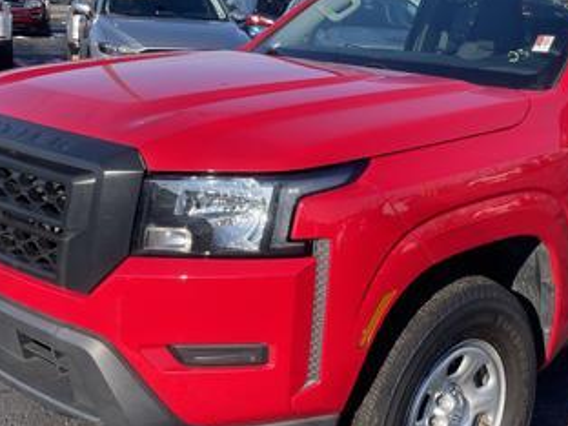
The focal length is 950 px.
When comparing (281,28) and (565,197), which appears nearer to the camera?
(565,197)

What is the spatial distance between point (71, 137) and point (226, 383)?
2.62ft

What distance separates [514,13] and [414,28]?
18.2 inches

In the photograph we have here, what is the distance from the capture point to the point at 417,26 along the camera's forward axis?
13.0ft

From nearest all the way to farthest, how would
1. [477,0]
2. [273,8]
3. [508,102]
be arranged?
[508,102] < [477,0] < [273,8]

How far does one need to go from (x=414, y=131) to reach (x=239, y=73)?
2.83ft

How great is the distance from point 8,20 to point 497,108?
13.9m

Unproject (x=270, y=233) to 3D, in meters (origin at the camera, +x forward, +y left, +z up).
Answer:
(2.46, 0.03, -0.05)

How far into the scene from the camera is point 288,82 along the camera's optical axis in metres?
3.19

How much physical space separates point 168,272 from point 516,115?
1270mm

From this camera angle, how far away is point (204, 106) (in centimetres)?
278

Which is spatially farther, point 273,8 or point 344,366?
point 273,8

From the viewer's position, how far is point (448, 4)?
3.97 m

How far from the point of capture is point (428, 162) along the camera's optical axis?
2697 mm

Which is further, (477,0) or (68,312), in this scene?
(477,0)

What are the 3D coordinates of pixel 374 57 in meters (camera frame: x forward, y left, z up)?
(3.83, -0.37, 0.63)

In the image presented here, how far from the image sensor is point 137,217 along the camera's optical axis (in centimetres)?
251

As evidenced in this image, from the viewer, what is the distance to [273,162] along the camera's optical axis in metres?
2.45

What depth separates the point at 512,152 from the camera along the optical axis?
294 centimetres

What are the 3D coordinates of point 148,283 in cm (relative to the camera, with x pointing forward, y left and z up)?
(246, 34, -18)

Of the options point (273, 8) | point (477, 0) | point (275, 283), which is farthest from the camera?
point (273, 8)

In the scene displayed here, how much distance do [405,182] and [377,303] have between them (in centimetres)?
34

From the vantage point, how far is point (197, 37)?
1056 centimetres
